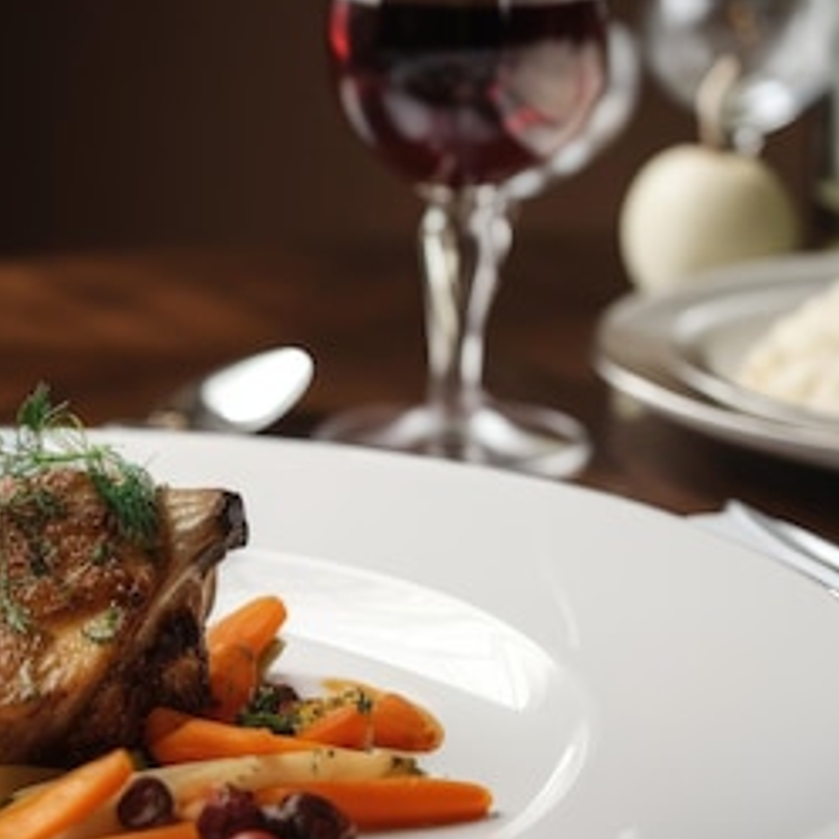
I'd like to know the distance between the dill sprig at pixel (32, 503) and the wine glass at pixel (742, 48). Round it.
Around 59 centimeters.
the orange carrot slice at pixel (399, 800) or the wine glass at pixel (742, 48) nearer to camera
The orange carrot slice.
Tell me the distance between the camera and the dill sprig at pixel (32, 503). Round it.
Around 72 centimeters.
